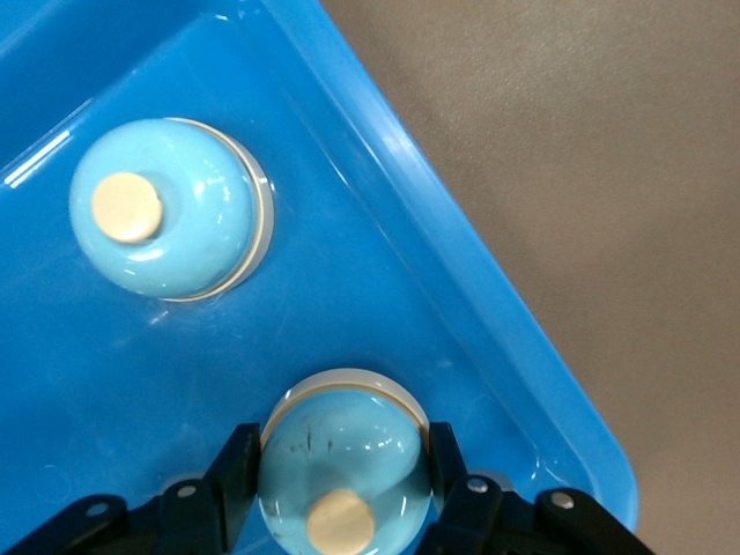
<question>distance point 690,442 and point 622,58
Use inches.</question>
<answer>5.9 inches</answer>
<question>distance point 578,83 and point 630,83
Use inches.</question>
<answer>0.7 inches</answer>
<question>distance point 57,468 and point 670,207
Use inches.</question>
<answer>10.4 inches</answer>
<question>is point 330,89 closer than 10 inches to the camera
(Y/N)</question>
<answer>Y</answer>
